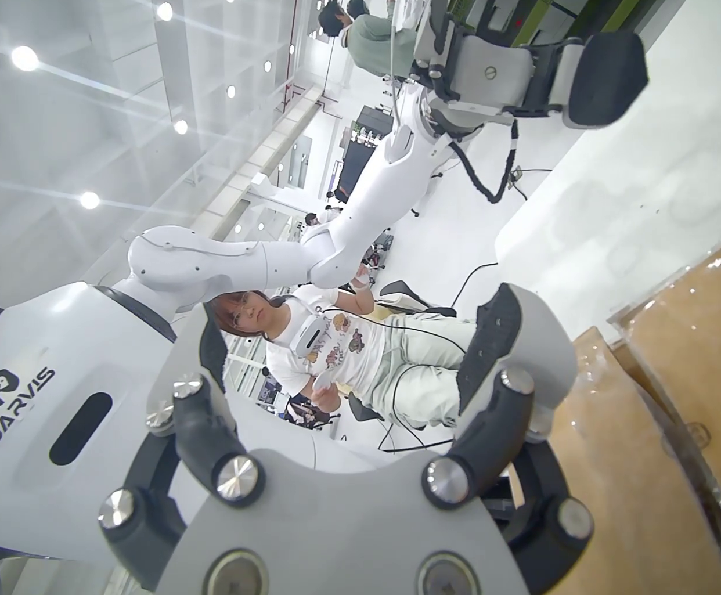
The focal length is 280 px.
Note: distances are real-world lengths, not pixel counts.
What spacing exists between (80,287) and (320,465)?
0.39 m

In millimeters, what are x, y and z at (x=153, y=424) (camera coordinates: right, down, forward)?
(-57, 35, 73)

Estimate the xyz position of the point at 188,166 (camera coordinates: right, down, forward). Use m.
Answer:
(-2.802, -2.101, 4.230)

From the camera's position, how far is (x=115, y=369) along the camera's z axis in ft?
0.89

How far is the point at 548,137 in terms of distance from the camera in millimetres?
1528

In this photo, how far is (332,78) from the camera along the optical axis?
200.09 inches

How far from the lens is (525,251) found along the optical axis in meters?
0.50

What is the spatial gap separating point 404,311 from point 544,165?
1196 mm

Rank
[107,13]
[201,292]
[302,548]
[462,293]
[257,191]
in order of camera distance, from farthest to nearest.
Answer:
[257,191]
[107,13]
[462,293]
[201,292]
[302,548]

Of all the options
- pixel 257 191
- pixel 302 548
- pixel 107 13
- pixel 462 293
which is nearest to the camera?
pixel 302 548

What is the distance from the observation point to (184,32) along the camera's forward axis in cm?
306.0

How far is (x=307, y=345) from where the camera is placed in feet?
3.34

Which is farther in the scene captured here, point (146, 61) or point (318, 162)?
point (318, 162)

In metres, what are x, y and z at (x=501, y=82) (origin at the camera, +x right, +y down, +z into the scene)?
(0.106, -0.161, 0.194)

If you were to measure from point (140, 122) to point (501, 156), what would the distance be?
4.16m

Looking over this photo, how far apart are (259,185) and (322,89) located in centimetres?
231.9

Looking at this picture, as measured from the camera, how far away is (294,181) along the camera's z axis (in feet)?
17.97

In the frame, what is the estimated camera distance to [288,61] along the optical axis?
5017mm

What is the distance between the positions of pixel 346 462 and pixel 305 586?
411 millimetres

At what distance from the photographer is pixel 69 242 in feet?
9.25

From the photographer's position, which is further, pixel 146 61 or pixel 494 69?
pixel 146 61

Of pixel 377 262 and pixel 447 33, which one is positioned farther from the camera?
pixel 377 262

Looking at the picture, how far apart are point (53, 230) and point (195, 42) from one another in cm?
295.8
